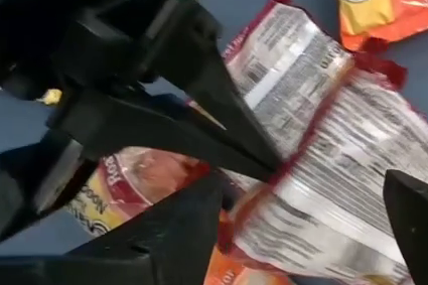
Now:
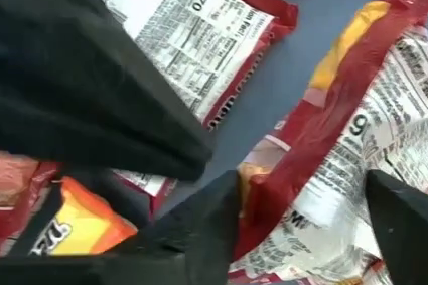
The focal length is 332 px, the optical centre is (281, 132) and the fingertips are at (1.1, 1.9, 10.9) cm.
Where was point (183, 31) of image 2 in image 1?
[311, 83]
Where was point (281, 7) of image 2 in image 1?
[392, 68]
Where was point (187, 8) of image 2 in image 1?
[316, 66]
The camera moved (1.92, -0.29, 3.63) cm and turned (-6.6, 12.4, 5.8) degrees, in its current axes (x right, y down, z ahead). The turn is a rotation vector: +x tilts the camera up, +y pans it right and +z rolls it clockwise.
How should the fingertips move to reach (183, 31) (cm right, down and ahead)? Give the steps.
Same point in image 1: (311, 83)
Lens distortion: small
With the camera's turn undone = (311, 83) rotated by (6.6, -12.4, -5.8) degrees = (231, 43)
Disparity in x = 231 - 183 = 48 px
Pixels from centre = 231 - 281 = -50 px
Depth = (focal length * move right - pixels from centre * move ahead) / disparity = (332 * 1.92 - (-50) * 3.63) / 48 = (637.44 - (-181.5)) / 48 = 818.94 / 48 = 17.1 cm
Right of the camera = (x - centre x) * depth / focal length = (183 - 281) * 17.1 / 332 = -5.0 cm
Down from the camera = (y - centre y) * depth / focal length = (31 - 132) * 17.1 / 332 = -5.2 cm
From the fingertips = (right, down, depth) - fingertips = (-5.0, -5.2, 17.1) - (1.1, 1.9, 10.9) = (-6.1, -7.1, 6.2) cm
Between the fingers? no
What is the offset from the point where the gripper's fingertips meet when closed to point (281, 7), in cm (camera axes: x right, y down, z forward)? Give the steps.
Same point in image 1: (392, 68)
Lens distortion: small
With the camera's turn undone = (392, 68) rotated by (6.6, -12.4, -5.8) degrees = (310, 24)
Disparity in x = 310 - 281 = 29 px
Pixels from centre = 310 - 281 = 29 px
Depth = (focal length * move right - pixels from centre * move ahead) / disparity = (332 * 1.92 - 29 * 3.63) / 29 = (637.44 - 105.27) / 29 = 532.17 / 29 = 18.4 cm
Right of the camera = (x - centre x) * depth / focal length = (281 - 281) * 18.4 / 332 = 0.0 cm
Down from the camera = (y - centre y) * depth / focal length = (7 - 132) * 18.4 / 332 = -6.9 cm
From the fingertips = (right, down, depth) - fingertips = (0.0, -6.9, 18.4) - (1.1, 1.9, 10.9) = (-1.1, -8.8, 7.5) cm
Between the fingers? no
